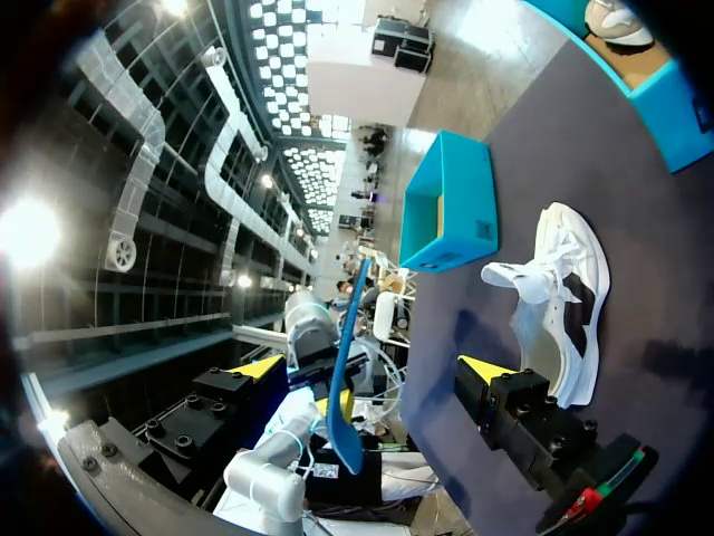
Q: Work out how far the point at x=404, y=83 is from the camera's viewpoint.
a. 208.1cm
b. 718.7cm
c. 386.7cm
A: c. 386.7cm
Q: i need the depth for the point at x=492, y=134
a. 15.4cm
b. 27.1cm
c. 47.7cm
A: c. 47.7cm
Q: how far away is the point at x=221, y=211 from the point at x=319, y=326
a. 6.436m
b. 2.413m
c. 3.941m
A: a. 6.436m
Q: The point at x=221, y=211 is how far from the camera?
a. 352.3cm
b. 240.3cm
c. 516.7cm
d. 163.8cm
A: c. 516.7cm
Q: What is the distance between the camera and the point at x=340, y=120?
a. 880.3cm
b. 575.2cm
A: b. 575.2cm
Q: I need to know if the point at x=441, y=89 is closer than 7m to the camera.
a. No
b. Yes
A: b. Yes
